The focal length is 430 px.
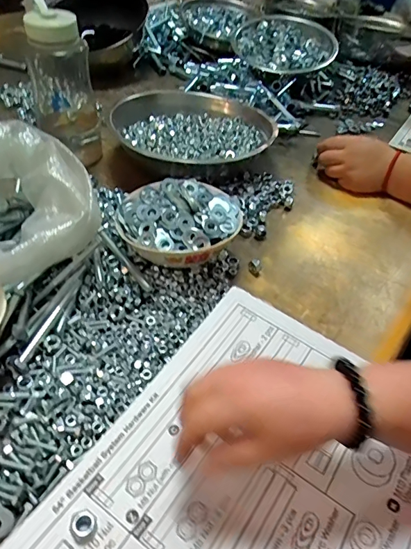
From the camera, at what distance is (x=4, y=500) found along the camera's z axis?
12.88 inches

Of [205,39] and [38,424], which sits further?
[205,39]

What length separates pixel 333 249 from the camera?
0.57m

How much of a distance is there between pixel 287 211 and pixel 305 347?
0.884 ft

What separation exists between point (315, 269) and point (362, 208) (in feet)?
0.56

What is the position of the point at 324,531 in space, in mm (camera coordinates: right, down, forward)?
(86, 185, 310)

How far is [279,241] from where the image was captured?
57.2cm

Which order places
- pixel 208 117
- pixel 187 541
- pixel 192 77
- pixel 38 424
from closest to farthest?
pixel 187 541 < pixel 38 424 < pixel 208 117 < pixel 192 77

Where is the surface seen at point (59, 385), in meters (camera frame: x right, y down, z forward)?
(-0.132, 0.100, 0.388)

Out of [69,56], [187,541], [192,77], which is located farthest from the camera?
[192,77]

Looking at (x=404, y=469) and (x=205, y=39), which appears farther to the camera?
(x=205, y=39)

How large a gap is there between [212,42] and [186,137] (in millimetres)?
474

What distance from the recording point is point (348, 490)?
0.33 metres

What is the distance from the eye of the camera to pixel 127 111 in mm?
701

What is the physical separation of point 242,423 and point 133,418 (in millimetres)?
129

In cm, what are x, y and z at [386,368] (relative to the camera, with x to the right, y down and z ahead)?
(12.1, 6.3, 28.7)

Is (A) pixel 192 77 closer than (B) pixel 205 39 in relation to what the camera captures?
Yes

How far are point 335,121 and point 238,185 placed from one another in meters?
0.34

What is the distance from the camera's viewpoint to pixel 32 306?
46.4 centimetres

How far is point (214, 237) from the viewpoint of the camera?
0.47 metres

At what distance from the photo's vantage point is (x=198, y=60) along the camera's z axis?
3.423 feet

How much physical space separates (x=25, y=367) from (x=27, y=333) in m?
0.04

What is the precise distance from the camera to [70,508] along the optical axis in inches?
12.04
